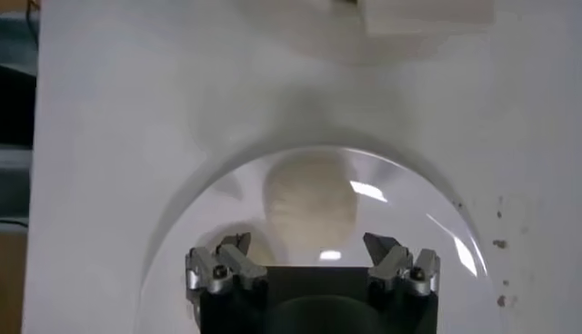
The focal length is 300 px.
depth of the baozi ~10.7 inches
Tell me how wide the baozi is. ~3.3 inches
